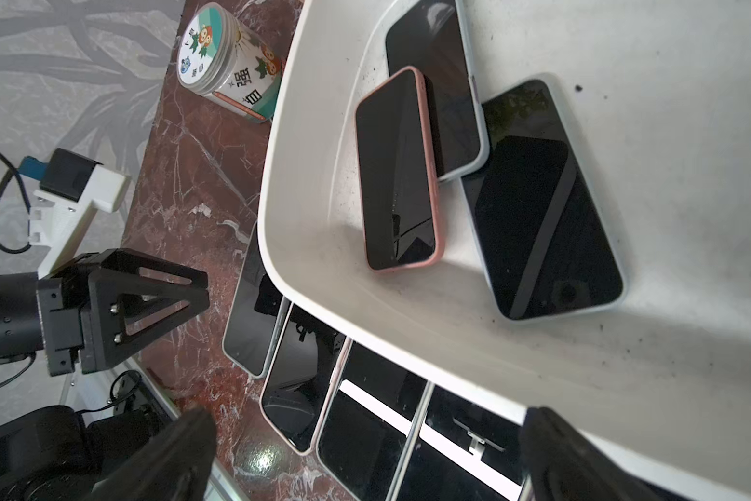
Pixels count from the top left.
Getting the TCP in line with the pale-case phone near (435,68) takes 5.0 cm right and 8.2 cm up.
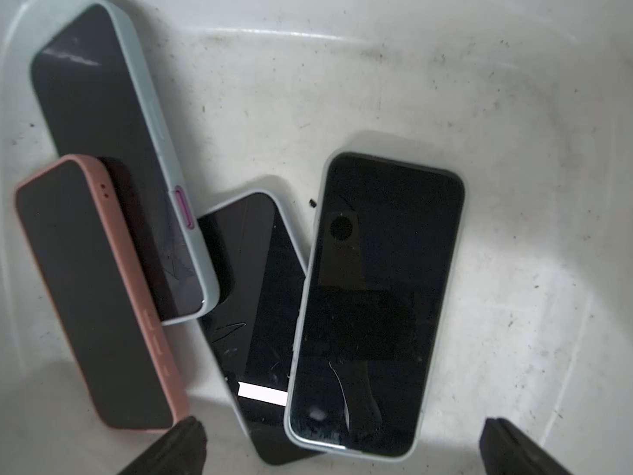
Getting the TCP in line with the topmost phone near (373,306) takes 1.5 cm right and 0.1 cm up.
